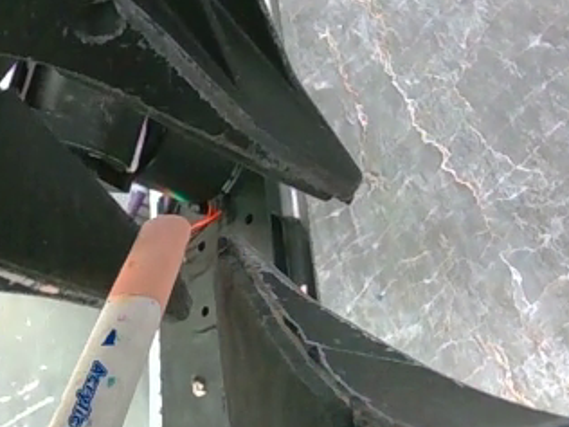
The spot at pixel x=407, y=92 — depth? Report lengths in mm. 390 mm
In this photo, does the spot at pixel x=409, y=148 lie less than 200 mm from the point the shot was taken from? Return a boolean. false
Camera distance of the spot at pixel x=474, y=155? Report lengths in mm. 353 mm
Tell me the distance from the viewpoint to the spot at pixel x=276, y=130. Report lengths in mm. 161 mm
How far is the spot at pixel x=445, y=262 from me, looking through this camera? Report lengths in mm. 347 mm
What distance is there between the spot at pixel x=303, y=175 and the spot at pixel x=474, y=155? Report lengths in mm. 204 mm
